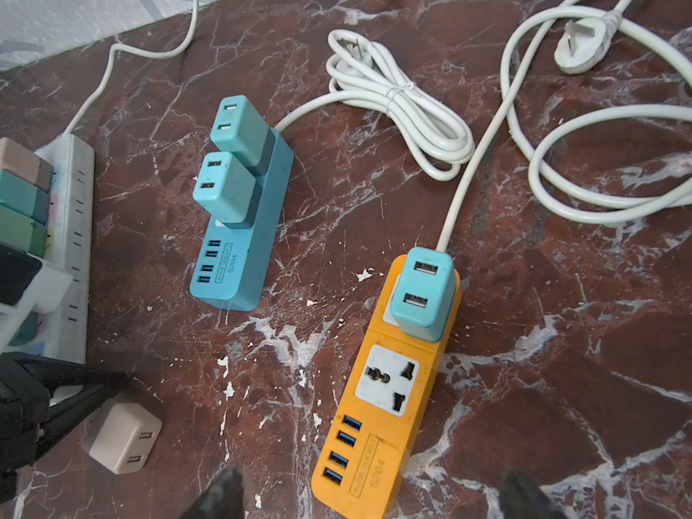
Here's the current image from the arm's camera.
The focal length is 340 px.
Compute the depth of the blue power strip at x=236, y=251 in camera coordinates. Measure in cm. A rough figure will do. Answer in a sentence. I'd estimate 29 centimetres.
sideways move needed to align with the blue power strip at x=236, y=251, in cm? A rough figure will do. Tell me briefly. Around 11 centimetres to the left.
